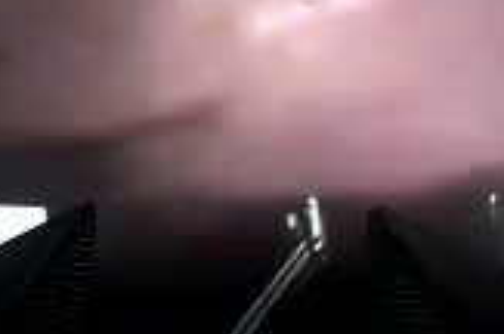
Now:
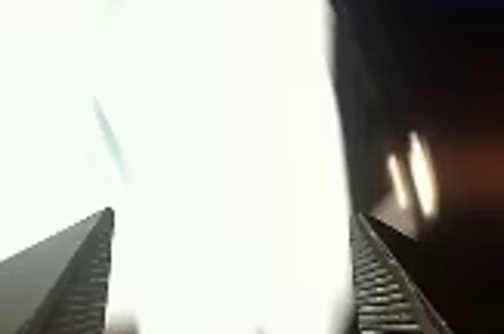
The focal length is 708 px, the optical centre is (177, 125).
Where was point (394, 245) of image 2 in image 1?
on the gripper
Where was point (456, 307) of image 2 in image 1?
on the gripper
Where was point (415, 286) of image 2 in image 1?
on the gripper
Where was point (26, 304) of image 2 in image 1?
on the gripper
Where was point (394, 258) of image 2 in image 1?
on the gripper
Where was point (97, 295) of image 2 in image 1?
on the gripper
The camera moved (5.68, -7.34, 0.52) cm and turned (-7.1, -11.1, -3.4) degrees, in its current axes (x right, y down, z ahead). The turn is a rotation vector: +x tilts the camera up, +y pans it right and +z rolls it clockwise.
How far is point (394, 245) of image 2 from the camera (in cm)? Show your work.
Match in image 1: it moves with the camera, so can't triangulate
Depth: about 14.1 cm
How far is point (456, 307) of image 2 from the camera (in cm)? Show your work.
Match in image 1: it moves with the camera, so can't triangulate
Depth: about 11.4 cm
